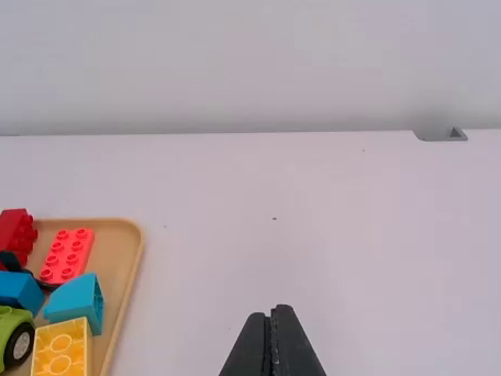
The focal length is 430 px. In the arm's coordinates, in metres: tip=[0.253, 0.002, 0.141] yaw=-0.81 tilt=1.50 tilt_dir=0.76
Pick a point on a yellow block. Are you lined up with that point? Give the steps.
Yellow block: at (59, 357)
Going straight down, the gripper lands: below the image
Error right in the image ≈ -0.131 m
Error up in the image ≈ 0.109 m
Image right, in the arm's axes = (cos(yaw), sin(yaw)) = (cos(-0.81), sin(-0.81)) = (0.689, -0.724)
Image up, in the arm's axes = (-sin(yaw), cos(yaw)) = (0.724, 0.689)
Move = error right × image right + error up × image up = -0.131 × (0.689, -0.724) + 0.109 × (0.724, 0.689) = (-0.011, 0.170) m
Goal = tip + move = (0.253, 0.002) + (-0.011, 0.170) = (0.242, 0.172) m
Distance to move = √((-0.011)² + 0.170²) = 0.170 m
Lined up (within 0.02 m)? 0.170 ≥ 0.02, so no
